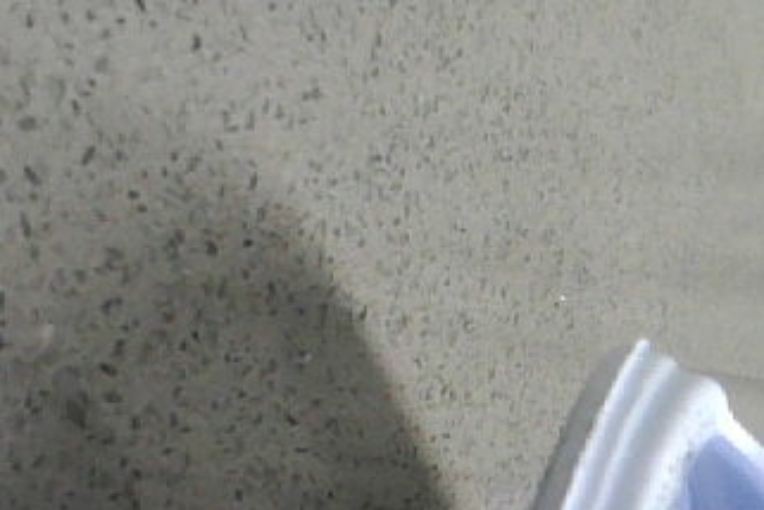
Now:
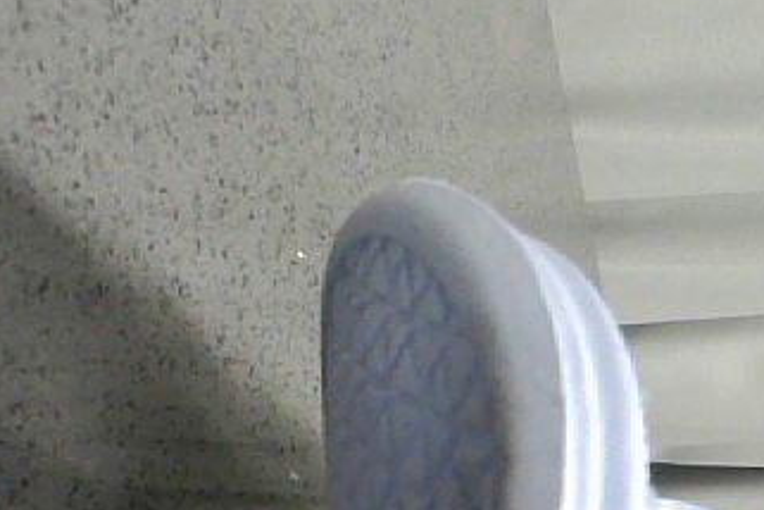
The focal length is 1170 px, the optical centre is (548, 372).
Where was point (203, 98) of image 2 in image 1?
[502, 146]
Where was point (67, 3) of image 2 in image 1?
[408, 53]
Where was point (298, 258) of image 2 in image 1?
[560, 301]
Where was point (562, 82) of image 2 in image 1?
out of view
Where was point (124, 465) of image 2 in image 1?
[406, 487]
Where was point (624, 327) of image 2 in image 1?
out of view
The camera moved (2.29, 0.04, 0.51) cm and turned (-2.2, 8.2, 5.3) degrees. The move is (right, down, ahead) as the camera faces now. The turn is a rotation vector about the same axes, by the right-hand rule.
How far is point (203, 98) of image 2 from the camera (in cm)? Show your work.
Same point in image 1: (502, 146)
Lens distortion: small
Corrected for the turn = (502, 146) rotated by (2.2, -8.2, -5.3) degrees = (308, 108)
Parallax in x = 308 − 203 = 105 px
Pixels from centre = 308 − 548 = -240 px
Depth = (focal length × move right − pixels from centre × move ahead) ÷ parallax = (1170 × 2.29 − (-240) × 0.51) ÷ 105 = (2679.3 − (-122.4)) ÷ 105 = 2801.7 ÷ 105 = 26.7 cm
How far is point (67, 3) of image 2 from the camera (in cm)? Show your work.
Same point in image 1: (408, 53)
Lens distortion: small
Corrected for the turn = (408, 53) rotated by (2.2, -8.2, -5.3) degrees = (199, 17)
Parallax in x = 199 − 67 = 132 px
Pixels from centre = 199 − 548 = -349 px
Depth = (focal length × move right − pixels from centre × move ahead) ÷ parallax = (1170 × 2.29 − (-349) × 0.51) ÷ 132 = (2679.3 − (-177.99)) ÷ 132 = 2857.29 ÷ 132 = 21.6 cm
